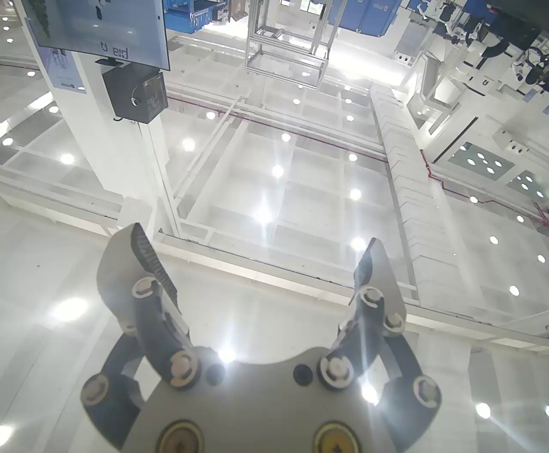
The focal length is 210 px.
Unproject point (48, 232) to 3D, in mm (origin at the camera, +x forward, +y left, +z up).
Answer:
(2715, 3042, -48)

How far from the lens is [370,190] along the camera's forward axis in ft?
13.900

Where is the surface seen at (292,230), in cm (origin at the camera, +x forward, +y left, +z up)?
(332.2, -47.1, -2.0)

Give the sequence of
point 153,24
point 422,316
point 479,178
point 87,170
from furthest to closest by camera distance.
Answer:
point 479,178 > point 87,170 > point 422,316 > point 153,24

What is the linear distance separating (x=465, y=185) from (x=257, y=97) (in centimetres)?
552.1

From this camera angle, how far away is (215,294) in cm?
275.5

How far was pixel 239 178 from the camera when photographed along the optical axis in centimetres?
381.0

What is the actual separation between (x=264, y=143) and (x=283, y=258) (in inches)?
104.68

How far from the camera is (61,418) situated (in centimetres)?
172.7

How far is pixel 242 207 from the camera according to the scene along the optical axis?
345.9cm

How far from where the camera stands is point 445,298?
2455mm

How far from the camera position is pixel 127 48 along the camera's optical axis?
39.45 inches

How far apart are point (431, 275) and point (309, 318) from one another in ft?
5.694

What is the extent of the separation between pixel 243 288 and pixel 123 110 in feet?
7.596

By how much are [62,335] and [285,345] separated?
2.641 meters

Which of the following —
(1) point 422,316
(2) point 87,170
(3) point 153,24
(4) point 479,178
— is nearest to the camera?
(3) point 153,24

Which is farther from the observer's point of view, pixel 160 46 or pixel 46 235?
pixel 46 235

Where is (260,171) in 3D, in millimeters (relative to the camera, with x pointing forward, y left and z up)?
(3896, 56, 1081)

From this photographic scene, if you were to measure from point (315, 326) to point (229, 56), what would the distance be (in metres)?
7.217

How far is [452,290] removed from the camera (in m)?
2.519

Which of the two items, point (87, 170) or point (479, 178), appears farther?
point (479, 178)

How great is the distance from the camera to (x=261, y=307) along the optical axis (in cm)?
276.2

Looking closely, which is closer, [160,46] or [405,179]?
[160,46]
